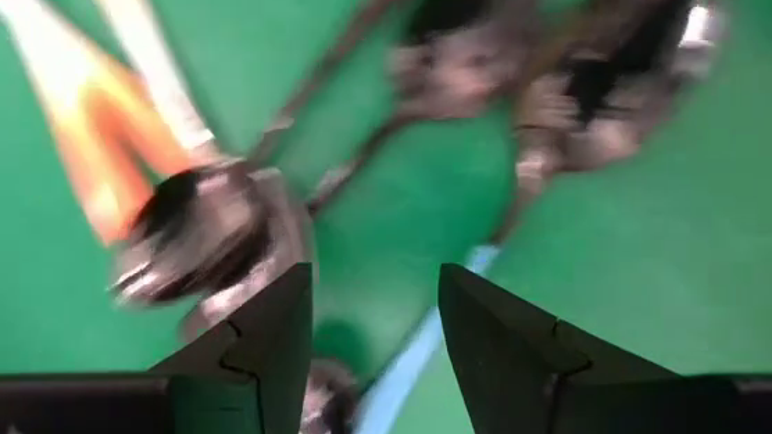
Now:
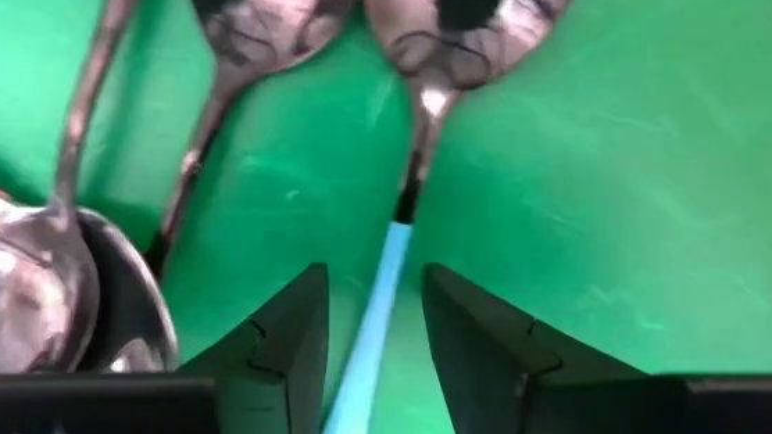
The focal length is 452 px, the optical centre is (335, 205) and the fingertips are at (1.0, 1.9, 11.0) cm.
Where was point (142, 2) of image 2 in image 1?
[358, 48]
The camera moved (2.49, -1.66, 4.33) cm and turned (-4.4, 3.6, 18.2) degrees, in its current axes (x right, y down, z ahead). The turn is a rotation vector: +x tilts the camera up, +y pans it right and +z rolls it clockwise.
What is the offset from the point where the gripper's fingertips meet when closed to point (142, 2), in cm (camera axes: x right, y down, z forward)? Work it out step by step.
Match in image 1: (358, 48)
Lens distortion: small
Corrected for the turn = (358, 48) rotated by (4.4, -3.6, -18.2) degrees = (273, 13)
Shift in x = 273 - 142 = 131 px
Pixels from centre = 273 - 335 = -62 px
Depth = (focal length * move right - pixels from centre * move ahead) / shift = (452 * 2.49 - (-62) * 4.33) / 131 = (1125.48 - (-268.46)) / 131 = 1393.94 / 131 = 10.6 cm
Right of the camera = (x - centre x) * depth / focal length = (142 - 335) * 10.6 / 452 = -4.5 cm
Down from the camera = (y - centre y) * depth / focal length = (2 - 205) * 10.6 / 452 = -4.8 cm
Offset = (right, down, depth) - fingertips = (-4.5, -4.8, 10.6) - (1.0, 1.9, 11.0) = (-5.5, -6.7, -0.4) cm
Between the fingers? no
